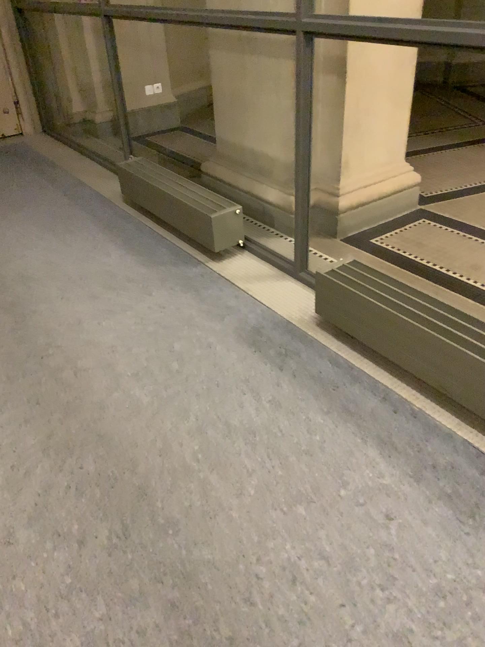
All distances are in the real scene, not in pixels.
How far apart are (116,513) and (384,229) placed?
2.31 m

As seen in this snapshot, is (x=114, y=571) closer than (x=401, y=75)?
Yes

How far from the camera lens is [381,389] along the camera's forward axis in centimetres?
201

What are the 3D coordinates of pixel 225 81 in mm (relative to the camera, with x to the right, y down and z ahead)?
(-104, -1477, 3359)

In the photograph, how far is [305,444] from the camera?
70.8 inches

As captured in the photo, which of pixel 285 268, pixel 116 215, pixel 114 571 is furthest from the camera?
pixel 116 215

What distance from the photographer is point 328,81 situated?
111 inches

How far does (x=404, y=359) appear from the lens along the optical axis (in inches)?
77.7

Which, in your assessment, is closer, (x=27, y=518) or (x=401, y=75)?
(x=27, y=518)

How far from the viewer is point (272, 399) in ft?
6.55

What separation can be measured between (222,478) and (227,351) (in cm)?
67

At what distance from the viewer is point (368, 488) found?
1.63m

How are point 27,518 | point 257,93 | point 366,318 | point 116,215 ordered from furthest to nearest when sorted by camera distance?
point 116,215
point 257,93
point 366,318
point 27,518

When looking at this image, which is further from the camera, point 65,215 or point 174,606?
point 65,215

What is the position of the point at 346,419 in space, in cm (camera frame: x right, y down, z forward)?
(37, 36, 188)

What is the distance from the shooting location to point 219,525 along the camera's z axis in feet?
5.10

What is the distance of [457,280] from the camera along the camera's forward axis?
261cm

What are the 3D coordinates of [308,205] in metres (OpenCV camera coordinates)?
(0.39, -0.65, 3.13)

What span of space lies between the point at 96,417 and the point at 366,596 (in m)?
1.10

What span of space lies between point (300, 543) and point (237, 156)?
8.64 ft

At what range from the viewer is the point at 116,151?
189 inches

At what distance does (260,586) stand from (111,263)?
2.07m

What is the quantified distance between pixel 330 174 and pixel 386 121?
0.44 m
